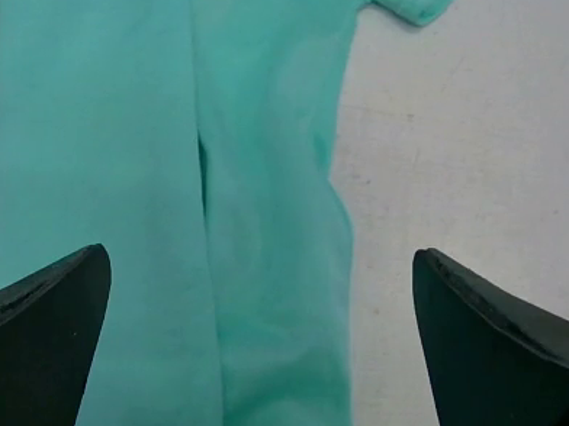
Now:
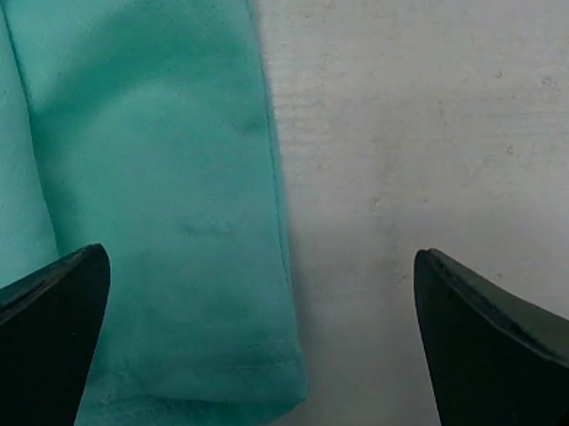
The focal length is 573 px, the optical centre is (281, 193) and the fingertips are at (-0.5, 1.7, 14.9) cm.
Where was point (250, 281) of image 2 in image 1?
out of view
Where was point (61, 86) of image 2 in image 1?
[242, 400]
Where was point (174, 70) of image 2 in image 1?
[306, 394]
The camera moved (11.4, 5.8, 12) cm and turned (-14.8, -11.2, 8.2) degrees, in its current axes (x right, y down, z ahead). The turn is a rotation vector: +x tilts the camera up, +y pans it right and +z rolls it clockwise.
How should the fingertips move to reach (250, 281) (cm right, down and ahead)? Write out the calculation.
Same point in image 1: out of view, so can't triangulate
Depth by eye ≈ 18.2 cm
Right of the camera = (x − centre x) × depth ÷ focal length = (250 − 281) × 18.2 ÷ 573 = -1.0 cm
Down from the camera = (y − centre y) × depth ÷ focal length = (281 − 193) × 18.2 ÷ 573 = 2.8 cm
Offset = (right, down, depth) − fingertips = (-1.0, 2.8, 18.2) − (-0.5, 1.7, 14.9) = (-0.5, 1.1, 3.3) cm
Between the fingers? no
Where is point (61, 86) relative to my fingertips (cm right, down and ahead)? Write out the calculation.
Same point in image 1: (242, 400)
Lens distortion: small
Without the rotation = (242, 400) rotated by (14.8, 11.2, -8.2) degrees = (372, 240)
Parallax in x = 372 − 61 = 311 px
Pixels from centre = 372 − 281 = 91 px
Depth = (focal length × move right − pixels from centre × move ahead) ÷ parallax = (573 × 11.4 − 91 × 12) ÷ 311 = (6532.2 − 1092) ÷ 311 = 5440.2 ÷ 311 = 17.5 cm
Right of the camera = (x − centre x) × depth ÷ focal length = (61 − 281) × 17.5 ÷ 573 = -6.7 cm
Down from the camera = (y − centre y) × depth ÷ focal length = (86 − 193) × 17.5 ÷ 573 = -3.3 cm
Offset = (right, down, depth) − fingertips = (-6.7, -3.3, 17.5) − (-0.5, 1.7, 14.9) = (-6.2, -5.0, 2.6) cm
Between the fingers? no
